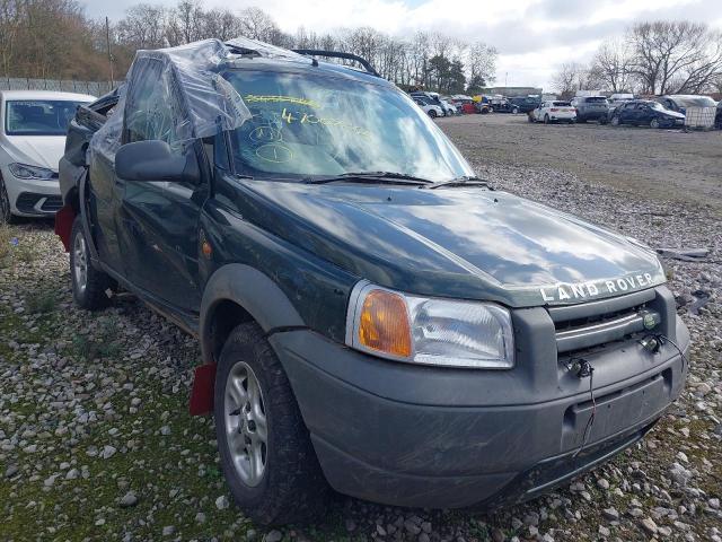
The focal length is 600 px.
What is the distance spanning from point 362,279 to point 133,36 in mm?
73335

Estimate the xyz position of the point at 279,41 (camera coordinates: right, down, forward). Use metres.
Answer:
(-8.22, -23.08, 60.31)

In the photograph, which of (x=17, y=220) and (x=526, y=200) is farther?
(x=17, y=220)

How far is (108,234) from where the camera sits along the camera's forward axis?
4062 millimetres

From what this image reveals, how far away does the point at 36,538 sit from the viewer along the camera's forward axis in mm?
2465

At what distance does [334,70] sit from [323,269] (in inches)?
80.6

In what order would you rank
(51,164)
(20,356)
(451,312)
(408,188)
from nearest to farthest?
(451,312) < (408,188) < (20,356) < (51,164)

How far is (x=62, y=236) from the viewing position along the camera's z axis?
5184 millimetres

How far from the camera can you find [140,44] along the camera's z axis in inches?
2430

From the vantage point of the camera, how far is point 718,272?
21.4 feet

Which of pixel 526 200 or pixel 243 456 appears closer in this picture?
pixel 243 456

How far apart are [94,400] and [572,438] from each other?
2.79 metres

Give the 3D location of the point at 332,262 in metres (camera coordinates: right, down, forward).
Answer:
(-0.10, -0.03, 2.18)

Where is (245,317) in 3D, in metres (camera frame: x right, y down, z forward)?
(-0.52, 0.21, 2.68)

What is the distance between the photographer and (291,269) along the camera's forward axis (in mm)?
2271

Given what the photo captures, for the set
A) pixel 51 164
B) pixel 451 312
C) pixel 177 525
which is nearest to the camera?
pixel 451 312

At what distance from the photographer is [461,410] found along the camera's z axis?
1.88 meters

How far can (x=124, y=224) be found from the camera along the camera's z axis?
3.73 meters

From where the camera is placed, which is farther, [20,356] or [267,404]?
[20,356]

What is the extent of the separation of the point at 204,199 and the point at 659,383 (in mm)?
2161

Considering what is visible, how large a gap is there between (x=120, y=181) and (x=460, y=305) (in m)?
2.66

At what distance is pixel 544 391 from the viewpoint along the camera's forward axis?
1.96 meters

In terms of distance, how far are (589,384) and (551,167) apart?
14941 millimetres
